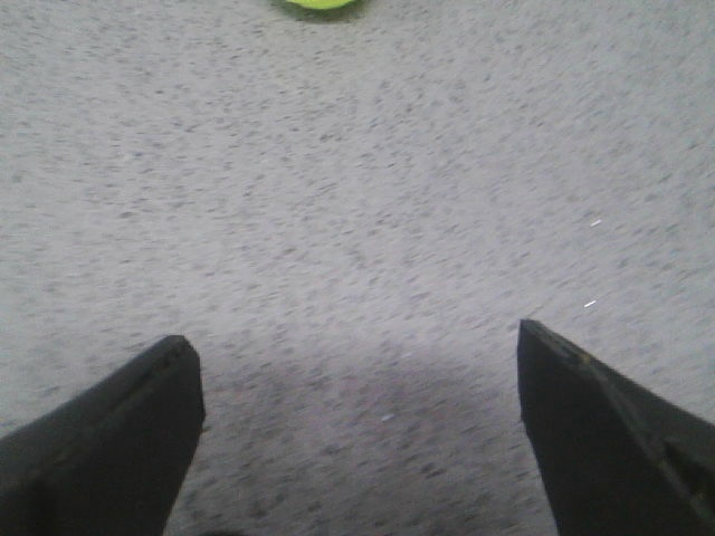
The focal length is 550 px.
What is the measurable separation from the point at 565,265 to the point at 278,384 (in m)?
0.12

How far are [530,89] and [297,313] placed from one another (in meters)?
0.16

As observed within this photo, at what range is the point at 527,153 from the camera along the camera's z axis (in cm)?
24.7

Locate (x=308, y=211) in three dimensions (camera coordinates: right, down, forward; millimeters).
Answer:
(-20, -14, 221)

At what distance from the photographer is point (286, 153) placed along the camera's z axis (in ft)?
0.76

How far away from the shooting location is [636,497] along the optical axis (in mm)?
73

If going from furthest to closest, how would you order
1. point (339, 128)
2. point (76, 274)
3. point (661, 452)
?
point (339, 128), point (76, 274), point (661, 452)

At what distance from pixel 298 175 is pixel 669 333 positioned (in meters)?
0.16

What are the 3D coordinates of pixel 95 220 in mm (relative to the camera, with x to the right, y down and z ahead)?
(-99, -10, 210)

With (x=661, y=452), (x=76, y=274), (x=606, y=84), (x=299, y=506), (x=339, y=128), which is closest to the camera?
(x=661, y=452)

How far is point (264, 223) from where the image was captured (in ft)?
0.71

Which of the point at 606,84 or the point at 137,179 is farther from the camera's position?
the point at 606,84

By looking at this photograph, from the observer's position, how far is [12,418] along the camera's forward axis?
0.18m

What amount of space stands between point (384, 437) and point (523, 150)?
0.458ft

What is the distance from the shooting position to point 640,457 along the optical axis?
0.07m

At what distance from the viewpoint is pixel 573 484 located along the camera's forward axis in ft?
0.32

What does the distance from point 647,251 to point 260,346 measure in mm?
161

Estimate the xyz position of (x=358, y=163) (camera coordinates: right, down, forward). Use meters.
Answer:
(0.000, -0.035, 0.235)

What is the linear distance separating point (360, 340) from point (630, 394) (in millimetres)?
128

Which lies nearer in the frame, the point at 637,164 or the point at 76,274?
the point at 76,274

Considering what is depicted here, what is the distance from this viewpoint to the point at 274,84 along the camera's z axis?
0.817ft

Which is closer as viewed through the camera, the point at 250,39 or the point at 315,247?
the point at 315,247

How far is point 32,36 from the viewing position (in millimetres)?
248
